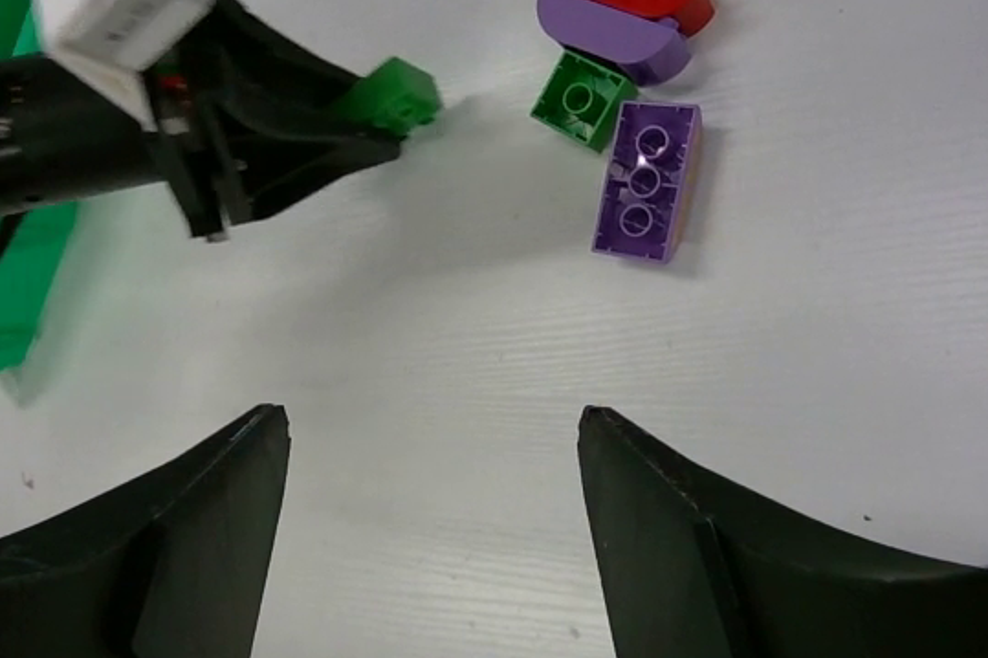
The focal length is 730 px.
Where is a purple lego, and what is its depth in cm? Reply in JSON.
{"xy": [658, 138], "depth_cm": 29.7}
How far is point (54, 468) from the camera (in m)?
0.540
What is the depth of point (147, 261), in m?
0.483
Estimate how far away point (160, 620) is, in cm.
8.5
